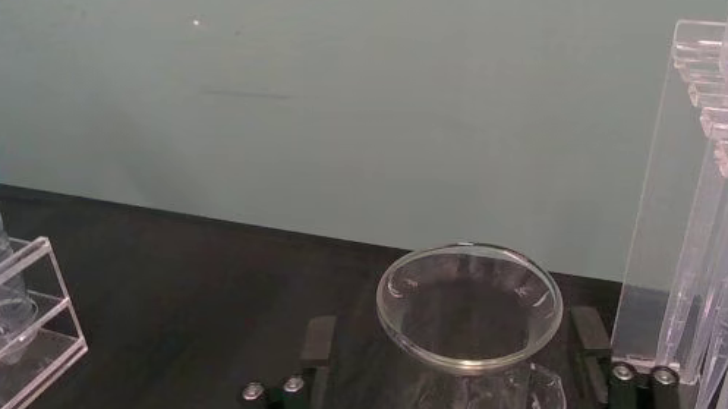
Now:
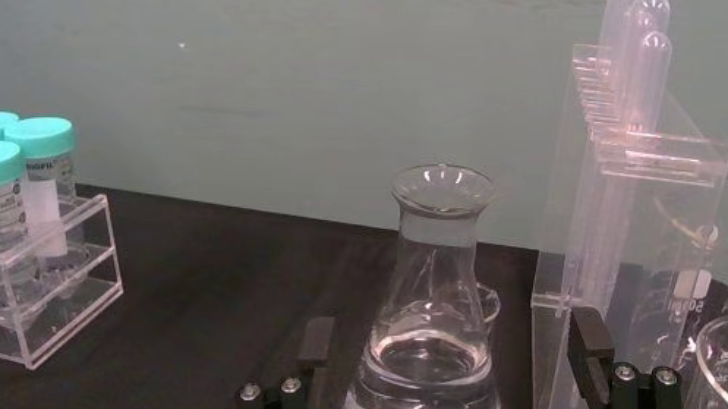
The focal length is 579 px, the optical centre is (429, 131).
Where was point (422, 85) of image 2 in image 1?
[468, 61]
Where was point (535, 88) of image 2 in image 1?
[605, 61]
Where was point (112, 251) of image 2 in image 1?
[66, 303]
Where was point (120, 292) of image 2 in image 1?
[84, 349]
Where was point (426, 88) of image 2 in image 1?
[473, 64]
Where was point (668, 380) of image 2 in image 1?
on the gripper
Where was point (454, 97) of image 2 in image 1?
[507, 74]
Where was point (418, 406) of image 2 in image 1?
out of view
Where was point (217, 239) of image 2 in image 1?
[213, 269]
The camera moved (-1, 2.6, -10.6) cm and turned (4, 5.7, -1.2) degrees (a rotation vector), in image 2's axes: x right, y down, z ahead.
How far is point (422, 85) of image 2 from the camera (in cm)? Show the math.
Same point in image 1: (468, 61)
Lens distortion: small
Corrected for the turn = (468, 61) rotated by (-4, -5.7, 1.2) degrees = (411, 102)
Parallax in y = 102 - 85 = 17 px
Pixels from centre = 102 - 131 = -29 px
Depth = (focal length * move down - pixels from centre * move ahead) / parallax = (579 * 2.6 - (-29) * (-10.6)) / 17 = (1505.4 - 307.4) / 17 = 1198 / 17 = 70.5 cm
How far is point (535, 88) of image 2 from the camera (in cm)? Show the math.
Same point in image 1: (605, 61)
Lens distortion: small
Corrected for the turn = (605, 61) rotated by (-4, -5.7, 1.2) degrees = (544, 106)
Parallax in y = 106 - 88 = 18 px
Pixels from centre = 106 - 131 = -25 px
Depth = (focal length * move down - pixels from centre * move ahead) / parallax = (579 * 2.6 - (-25) * (-10.6)) / 18 = (1505.4 - 265) / 18 = 1240.4 / 18 = 68.9 cm
